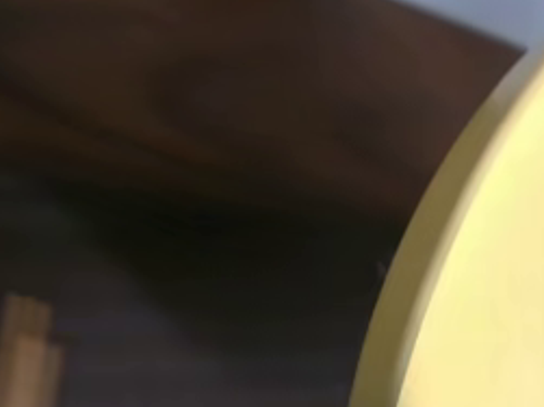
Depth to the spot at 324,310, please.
13.8 inches.
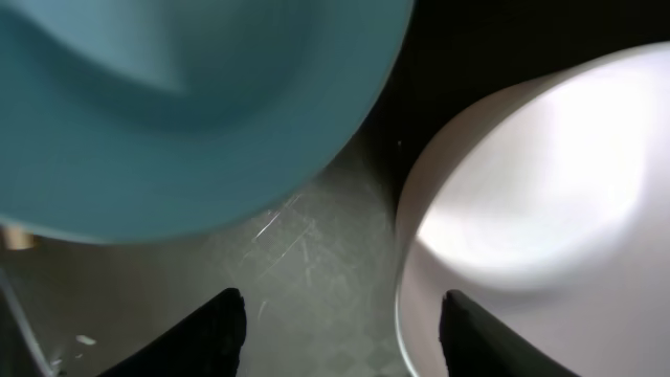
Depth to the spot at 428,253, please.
5.2 inches.
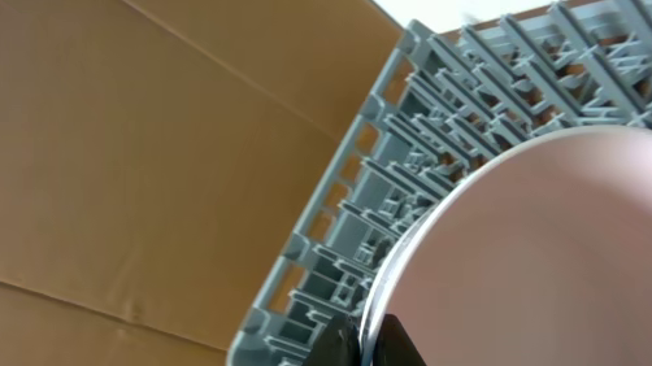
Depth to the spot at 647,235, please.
4.7 inches.
